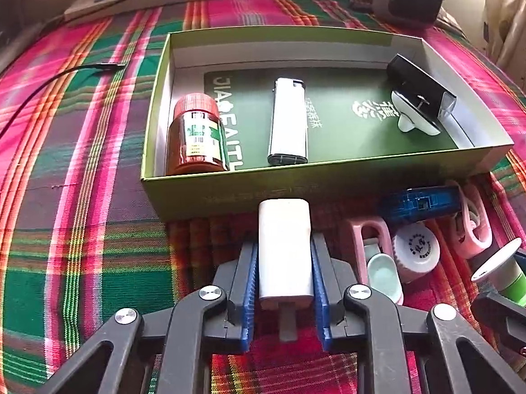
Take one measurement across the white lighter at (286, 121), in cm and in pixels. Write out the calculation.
Real span: about 2.1 cm
Opposite edges: (272, 121), (307, 122)
Span in the image = sqrt((307 - 272)^2 + (122 - 121)^2) = 35 px
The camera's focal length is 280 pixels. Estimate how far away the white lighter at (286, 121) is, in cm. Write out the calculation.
Distance from the camera = focal length * real span / span in the image = 280 * 2.1 / 35 = 16.8 cm
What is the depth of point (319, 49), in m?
0.226
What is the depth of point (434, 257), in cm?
11.4
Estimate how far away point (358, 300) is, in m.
0.073
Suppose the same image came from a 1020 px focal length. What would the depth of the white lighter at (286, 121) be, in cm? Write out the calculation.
Distance from the camera = focal length * real span / span in the image = 1020 * 2.1 / 35 = 61.2 cm
